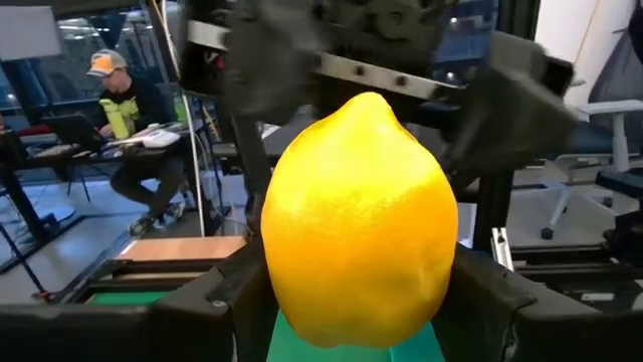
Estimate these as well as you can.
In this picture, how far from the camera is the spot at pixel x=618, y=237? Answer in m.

It's about 0.53m away.

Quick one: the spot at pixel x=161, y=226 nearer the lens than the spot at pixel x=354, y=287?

no

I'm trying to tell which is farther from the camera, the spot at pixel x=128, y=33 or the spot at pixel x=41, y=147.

the spot at pixel x=128, y=33

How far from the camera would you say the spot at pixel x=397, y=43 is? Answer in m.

Close to 0.15m.

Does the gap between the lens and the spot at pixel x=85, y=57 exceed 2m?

yes

